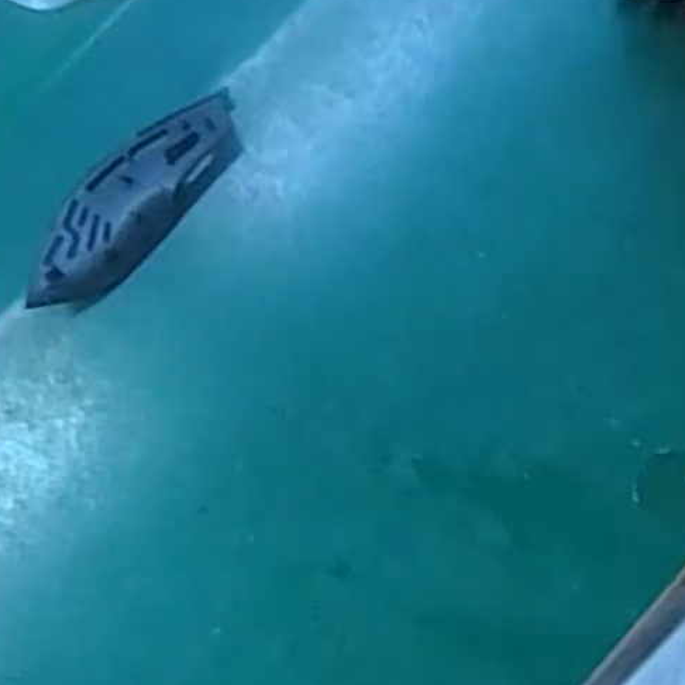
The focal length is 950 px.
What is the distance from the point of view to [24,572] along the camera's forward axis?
36.3 centimetres

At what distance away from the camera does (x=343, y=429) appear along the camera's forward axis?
356 millimetres

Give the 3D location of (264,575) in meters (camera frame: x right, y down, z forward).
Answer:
(-0.028, 0.085, 0.354)

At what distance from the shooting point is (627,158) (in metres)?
0.36

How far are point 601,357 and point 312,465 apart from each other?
11.5cm

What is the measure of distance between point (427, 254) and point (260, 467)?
102 mm

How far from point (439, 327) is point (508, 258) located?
3.7 centimetres

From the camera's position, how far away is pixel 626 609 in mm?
343

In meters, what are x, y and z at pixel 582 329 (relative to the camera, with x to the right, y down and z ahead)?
(0.091, -0.005, 0.353)

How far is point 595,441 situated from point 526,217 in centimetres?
8.8

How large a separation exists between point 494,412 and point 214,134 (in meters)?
0.15

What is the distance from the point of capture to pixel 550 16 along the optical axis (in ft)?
1.20

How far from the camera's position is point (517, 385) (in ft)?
1.16

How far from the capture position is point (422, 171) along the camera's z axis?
1.192ft

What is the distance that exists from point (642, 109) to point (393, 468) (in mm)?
168

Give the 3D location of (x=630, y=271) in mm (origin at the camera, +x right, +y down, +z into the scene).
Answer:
(110, -27, 354)

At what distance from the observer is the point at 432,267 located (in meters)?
0.36

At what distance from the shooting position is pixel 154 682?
35.5 centimetres
